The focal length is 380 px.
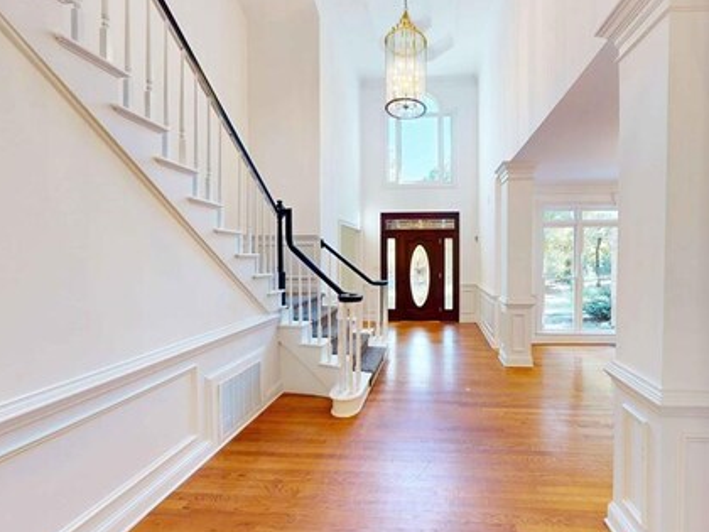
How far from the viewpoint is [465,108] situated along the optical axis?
6.87m

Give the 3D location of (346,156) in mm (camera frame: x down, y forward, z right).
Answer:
(-1812, 6353, -39)

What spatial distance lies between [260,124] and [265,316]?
9.55ft

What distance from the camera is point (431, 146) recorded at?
7166 millimetres

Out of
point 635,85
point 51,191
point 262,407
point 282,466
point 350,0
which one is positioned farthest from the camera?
point 350,0

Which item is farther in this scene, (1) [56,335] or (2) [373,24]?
(2) [373,24]

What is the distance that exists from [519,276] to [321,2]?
4167 millimetres

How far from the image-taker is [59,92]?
1706mm

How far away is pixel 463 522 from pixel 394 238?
5840 mm

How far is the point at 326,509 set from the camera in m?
1.97

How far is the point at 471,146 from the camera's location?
688 centimetres

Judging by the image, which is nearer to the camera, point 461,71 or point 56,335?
point 56,335

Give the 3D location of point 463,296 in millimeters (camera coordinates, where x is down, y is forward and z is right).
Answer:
(581, 7042, 2158)

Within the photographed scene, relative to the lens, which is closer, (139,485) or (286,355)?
(139,485)

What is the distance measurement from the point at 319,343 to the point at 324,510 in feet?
5.34

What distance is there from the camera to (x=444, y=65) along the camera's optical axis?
6.43 metres

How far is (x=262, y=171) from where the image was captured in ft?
16.8

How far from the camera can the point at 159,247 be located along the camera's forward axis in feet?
7.18

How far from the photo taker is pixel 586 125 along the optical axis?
2.70m

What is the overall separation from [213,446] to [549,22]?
3.72 m

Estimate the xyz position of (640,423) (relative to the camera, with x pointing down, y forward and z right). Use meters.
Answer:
(0.64, 1.37, 1.17)

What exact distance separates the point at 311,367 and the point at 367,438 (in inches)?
38.9

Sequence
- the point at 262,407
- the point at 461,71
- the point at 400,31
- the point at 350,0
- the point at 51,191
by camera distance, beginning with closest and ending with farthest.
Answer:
the point at 51,191 → the point at 262,407 → the point at 400,31 → the point at 350,0 → the point at 461,71
